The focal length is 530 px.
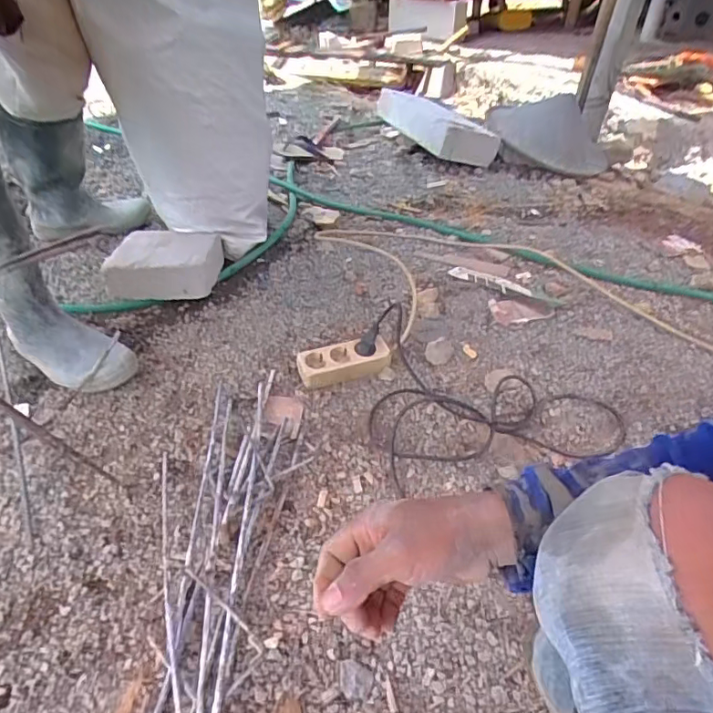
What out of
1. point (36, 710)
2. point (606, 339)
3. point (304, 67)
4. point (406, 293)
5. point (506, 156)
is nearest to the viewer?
point (36, 710)

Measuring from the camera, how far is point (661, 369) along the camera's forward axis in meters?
0.962

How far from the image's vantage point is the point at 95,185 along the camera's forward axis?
1394 millimetres

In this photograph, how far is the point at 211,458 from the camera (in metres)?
0.763

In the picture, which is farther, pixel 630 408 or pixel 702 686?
pixel 630 408

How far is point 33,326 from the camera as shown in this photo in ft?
2.702

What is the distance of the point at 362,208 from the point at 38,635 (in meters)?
1.198

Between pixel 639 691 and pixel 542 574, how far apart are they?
0.068 meters

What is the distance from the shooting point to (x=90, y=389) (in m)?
0.844

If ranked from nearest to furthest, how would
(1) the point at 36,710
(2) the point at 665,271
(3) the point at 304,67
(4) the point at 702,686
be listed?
(4) the point at 702,686 < (1) the point at 36,710 < (2) the point at 665,271 < (3) the point at 304,67

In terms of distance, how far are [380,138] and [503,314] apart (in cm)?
120.9

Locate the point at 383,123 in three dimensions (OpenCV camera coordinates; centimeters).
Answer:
(10.6, -91.4, 208.3)

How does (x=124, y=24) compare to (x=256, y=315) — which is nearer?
(x=124, y=24)

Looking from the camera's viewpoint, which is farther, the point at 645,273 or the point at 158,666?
the point at 645,273

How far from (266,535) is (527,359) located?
22.30 inches

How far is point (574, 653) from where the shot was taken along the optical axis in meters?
0.243

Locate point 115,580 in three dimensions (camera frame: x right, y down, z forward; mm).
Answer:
(-282, 262, 620)

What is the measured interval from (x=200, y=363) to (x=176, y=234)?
13.55 inches

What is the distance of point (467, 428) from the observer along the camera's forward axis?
32.85 inches

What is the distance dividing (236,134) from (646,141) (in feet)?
6.757

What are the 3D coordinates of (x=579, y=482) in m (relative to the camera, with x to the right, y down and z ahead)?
(0.150, 0.085, 0.358)

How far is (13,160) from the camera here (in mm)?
1023

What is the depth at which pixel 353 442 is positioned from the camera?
0.808 metres
